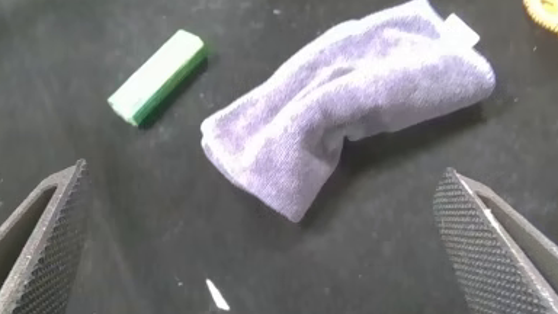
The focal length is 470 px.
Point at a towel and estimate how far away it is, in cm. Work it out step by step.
Position in the image: (387, 71)
Opposite edges: (231, 179), (453, 33)
Apparent size = √((453 − 231)² + (179 − 33)²) = 266 px
True size ≈ 16.4 cm
Depth = focal length × true size ÷ apparent size = 470 × 16.4 ÷ 266 = 29.0 cm
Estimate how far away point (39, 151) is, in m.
0.368
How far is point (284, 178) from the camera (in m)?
0.268
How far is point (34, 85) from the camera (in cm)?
40.5
